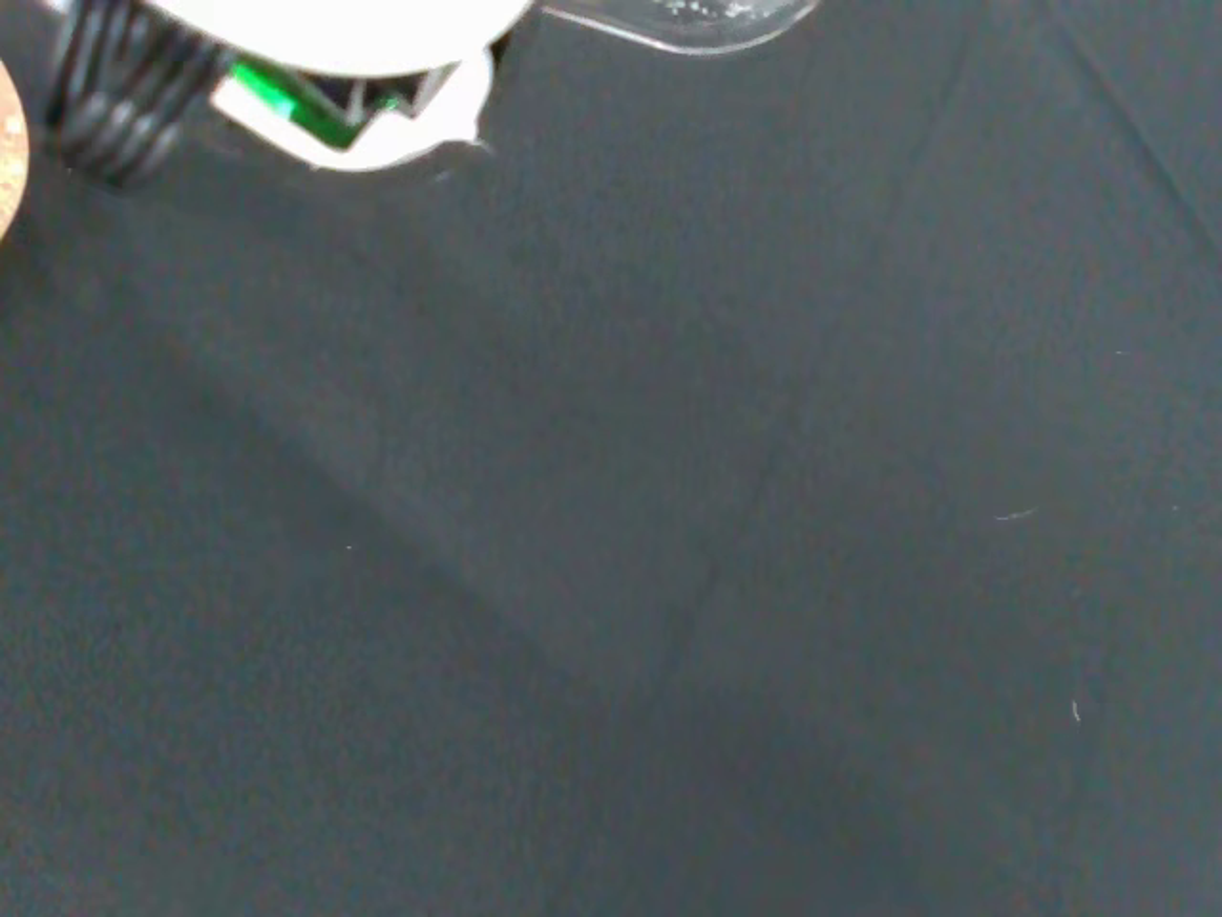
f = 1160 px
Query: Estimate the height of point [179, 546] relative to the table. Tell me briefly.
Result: Its height is 0.0 inches.
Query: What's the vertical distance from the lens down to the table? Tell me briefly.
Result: The camera is at 11.8 inches.
